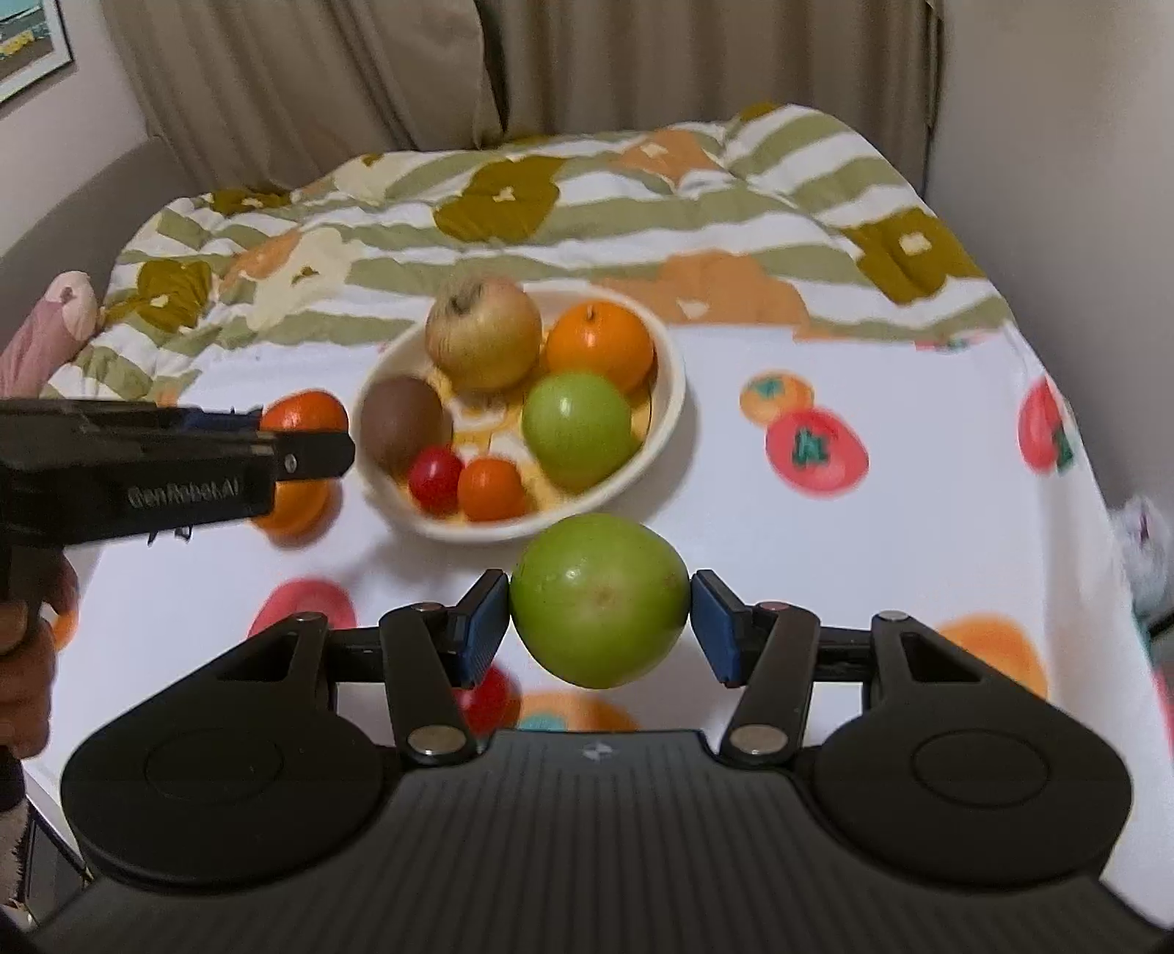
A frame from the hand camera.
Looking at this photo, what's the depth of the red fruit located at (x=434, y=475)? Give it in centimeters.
Around 27.5 cm
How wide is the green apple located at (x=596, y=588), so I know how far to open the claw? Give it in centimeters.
Around 4.4 cm
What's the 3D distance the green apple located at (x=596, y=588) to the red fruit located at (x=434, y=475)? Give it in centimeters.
Around 17.4 cm
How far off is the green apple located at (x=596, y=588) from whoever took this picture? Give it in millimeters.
Around 124 mm
